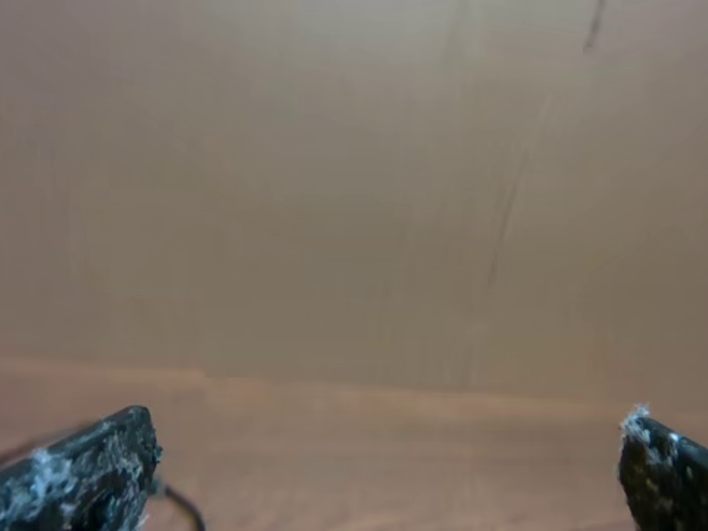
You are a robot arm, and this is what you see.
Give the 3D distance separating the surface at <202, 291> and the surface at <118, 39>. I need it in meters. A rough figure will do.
I get 0.30 m.
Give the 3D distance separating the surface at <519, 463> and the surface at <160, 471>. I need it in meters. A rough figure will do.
I get 0.39 m.
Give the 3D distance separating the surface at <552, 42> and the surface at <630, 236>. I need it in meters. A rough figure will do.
I get 0.31 m.
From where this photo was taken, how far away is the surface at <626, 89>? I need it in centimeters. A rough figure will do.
The surface at <626, 89> sits about 63 cm away.
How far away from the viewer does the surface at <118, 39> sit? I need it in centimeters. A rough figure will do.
Approximately 54 cm.
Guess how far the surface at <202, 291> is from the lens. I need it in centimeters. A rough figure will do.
63 cm, roughly.
